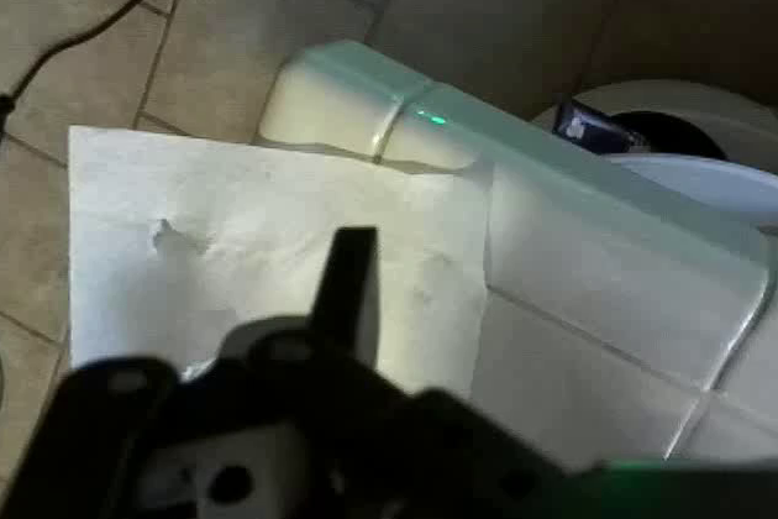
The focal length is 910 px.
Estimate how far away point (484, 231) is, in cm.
35.2
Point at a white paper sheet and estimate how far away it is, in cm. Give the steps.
Position in the image: (204, 219)
Edge pixels: (70, 245), (483, 278)
Size in the image = √((483 - 70)² + (278 - 245)²) = 414 px
Real size ≈ 17.7 cm
Depth = focal length × real size / size in the image = 910 × 17.7 / 414 = 38.9 cm
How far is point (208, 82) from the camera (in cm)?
147.4
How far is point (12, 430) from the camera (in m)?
1.741
